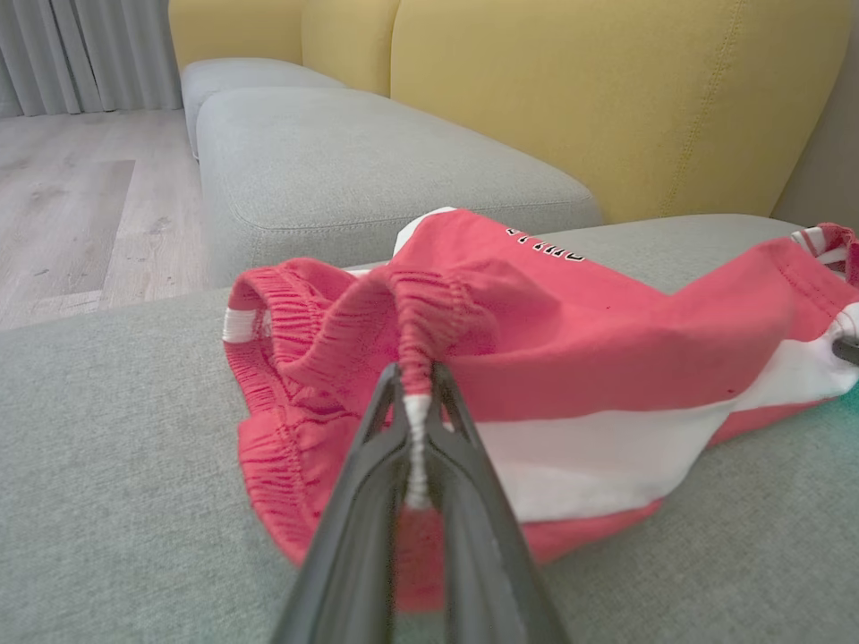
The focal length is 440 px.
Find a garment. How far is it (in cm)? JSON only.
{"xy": [615, 374], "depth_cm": 14.3}
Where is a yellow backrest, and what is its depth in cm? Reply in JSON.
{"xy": [659, 95], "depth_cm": 60.7}
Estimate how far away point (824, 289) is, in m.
0.23
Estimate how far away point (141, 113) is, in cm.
270.6
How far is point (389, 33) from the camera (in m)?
1.36
